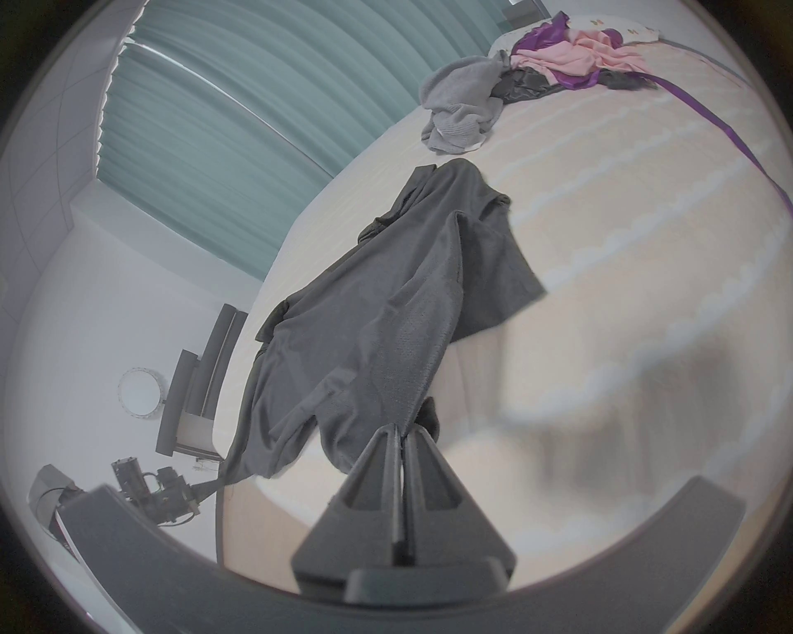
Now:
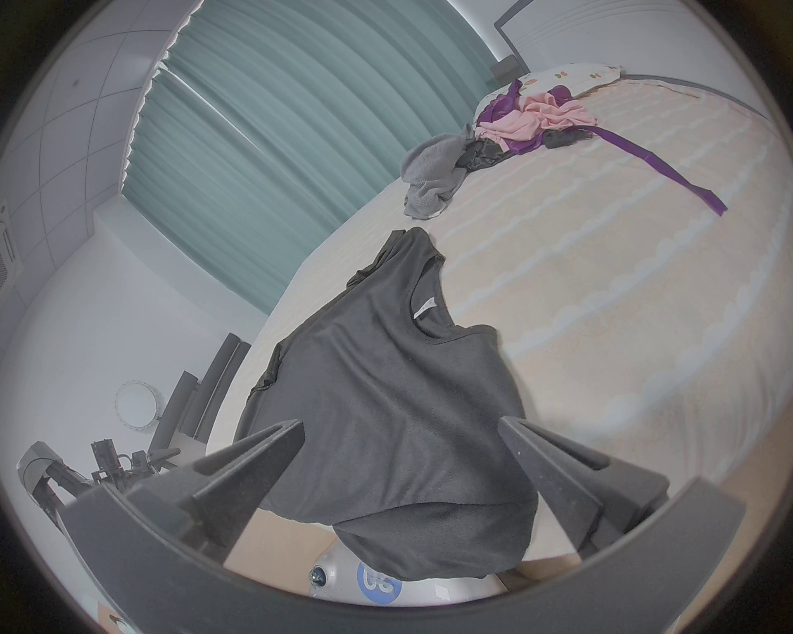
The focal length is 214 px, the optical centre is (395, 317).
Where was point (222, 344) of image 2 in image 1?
[218, 316]
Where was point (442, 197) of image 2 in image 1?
[481, 126]
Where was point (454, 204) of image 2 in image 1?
[497, 136]
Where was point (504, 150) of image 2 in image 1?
[552, 83]
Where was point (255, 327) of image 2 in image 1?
[251, 295]
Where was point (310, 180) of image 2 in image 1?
[299, 130]
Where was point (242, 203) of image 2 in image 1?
[225, 163]
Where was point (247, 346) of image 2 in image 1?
[244, 314]
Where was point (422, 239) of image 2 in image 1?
[469, 174]
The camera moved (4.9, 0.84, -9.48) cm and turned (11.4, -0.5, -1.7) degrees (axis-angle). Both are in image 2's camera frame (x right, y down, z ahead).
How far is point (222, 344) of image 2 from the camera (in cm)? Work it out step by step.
In image 1: (218, 316)
Lens distortion: too large to triangulate
Depth ~ 198.1 cm
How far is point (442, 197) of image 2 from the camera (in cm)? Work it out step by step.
In image 1: (481, 126)
Lens distortion: too large to triangulate
Depth ~ 41.4 cm
